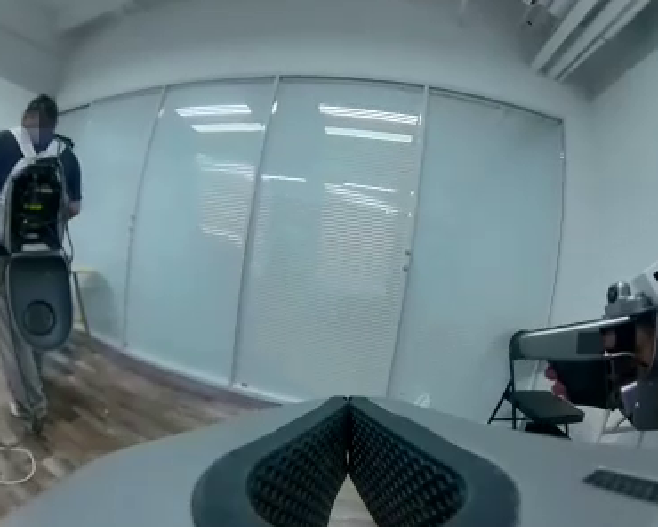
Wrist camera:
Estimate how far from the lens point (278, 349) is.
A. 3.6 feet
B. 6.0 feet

B. 6.0 feet

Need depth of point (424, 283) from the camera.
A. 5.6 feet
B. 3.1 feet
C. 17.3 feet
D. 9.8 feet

A. 5.6 feet

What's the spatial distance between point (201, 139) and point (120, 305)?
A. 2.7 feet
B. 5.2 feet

B. 5.2 feet

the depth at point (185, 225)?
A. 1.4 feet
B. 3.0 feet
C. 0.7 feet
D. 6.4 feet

D. 6.4 feet

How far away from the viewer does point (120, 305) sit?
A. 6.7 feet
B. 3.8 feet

A. 6.7 feet

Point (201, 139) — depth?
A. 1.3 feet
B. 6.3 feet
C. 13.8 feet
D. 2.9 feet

B. 6.3 feet

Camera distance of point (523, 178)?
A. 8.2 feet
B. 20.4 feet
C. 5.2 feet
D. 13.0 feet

C. 5.2 feet

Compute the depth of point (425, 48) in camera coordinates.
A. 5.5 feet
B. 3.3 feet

A. 5.5 feet

